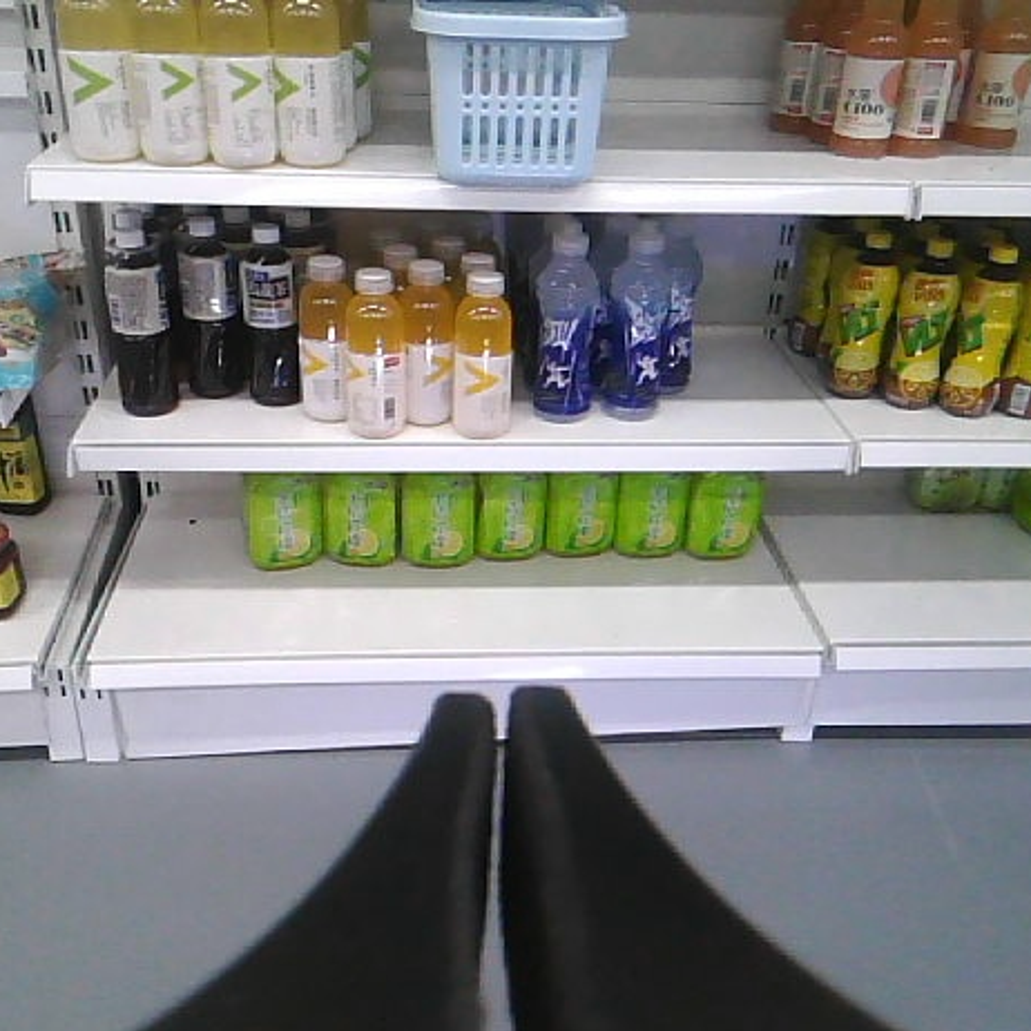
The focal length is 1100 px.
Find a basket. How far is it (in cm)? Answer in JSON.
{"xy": [518, 114], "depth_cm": 104.2}
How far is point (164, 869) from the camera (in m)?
1.21
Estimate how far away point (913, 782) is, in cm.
137.6
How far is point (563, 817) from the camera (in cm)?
8.8
